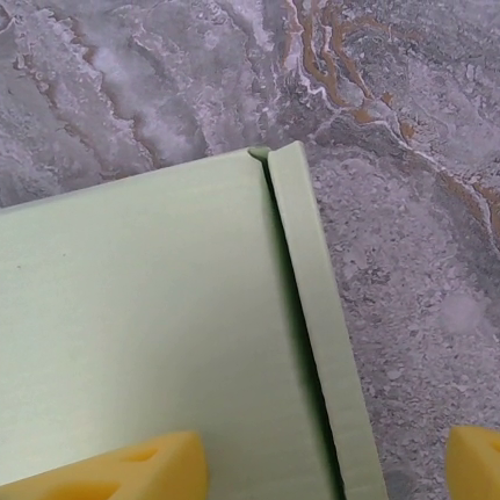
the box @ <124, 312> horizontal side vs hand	left
